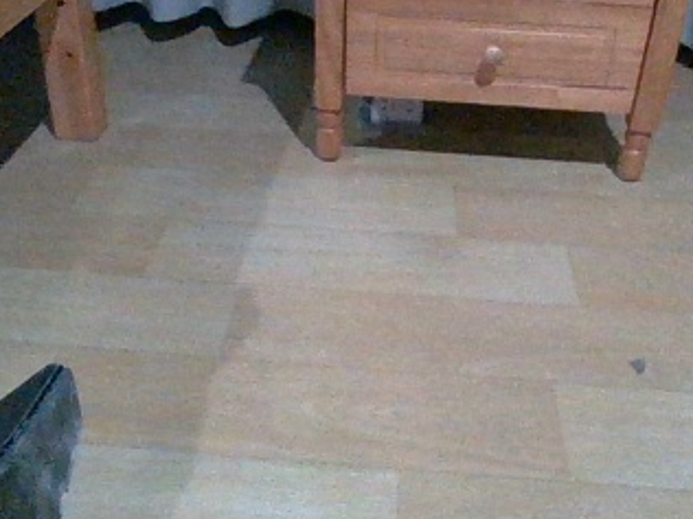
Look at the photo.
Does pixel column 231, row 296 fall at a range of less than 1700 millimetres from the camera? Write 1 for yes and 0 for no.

1

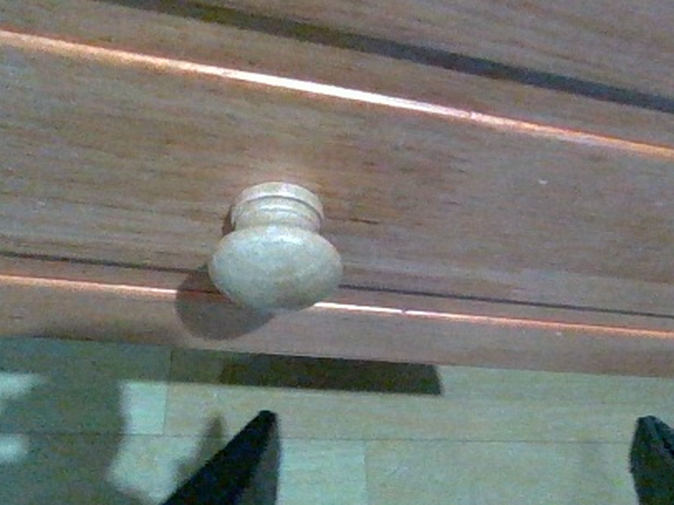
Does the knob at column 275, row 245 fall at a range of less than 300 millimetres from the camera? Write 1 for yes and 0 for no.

1

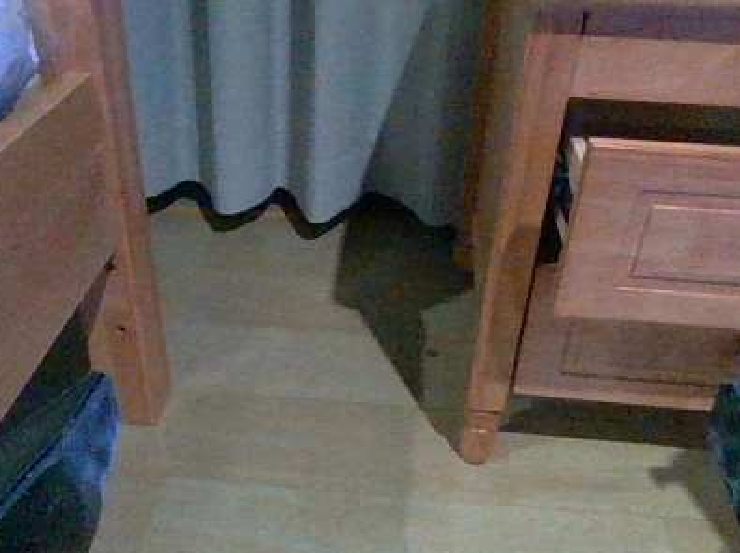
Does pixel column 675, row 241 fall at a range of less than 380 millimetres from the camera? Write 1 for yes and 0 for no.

0

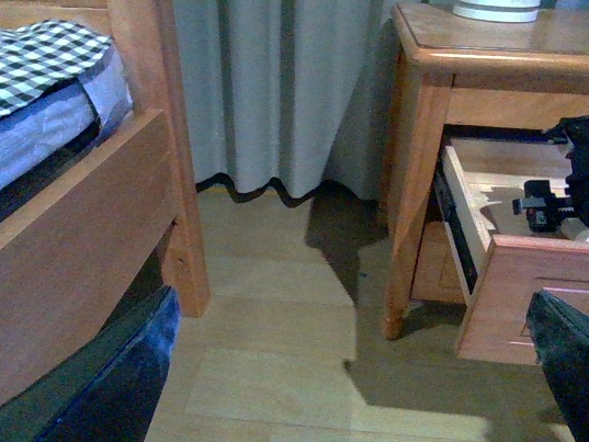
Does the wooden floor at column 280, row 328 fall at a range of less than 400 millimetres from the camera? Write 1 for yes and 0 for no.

0

